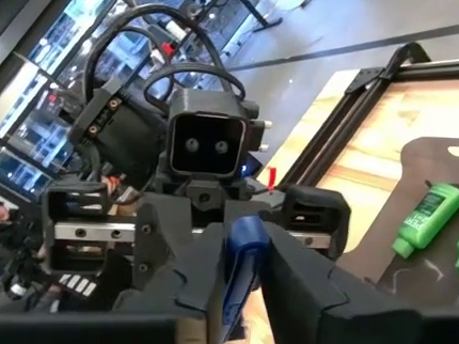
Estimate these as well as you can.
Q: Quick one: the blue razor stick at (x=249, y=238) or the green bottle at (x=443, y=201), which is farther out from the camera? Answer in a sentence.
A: The green bottle lies farther out.
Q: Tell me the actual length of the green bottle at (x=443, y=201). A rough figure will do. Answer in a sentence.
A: It measures roughly 0.10 m.
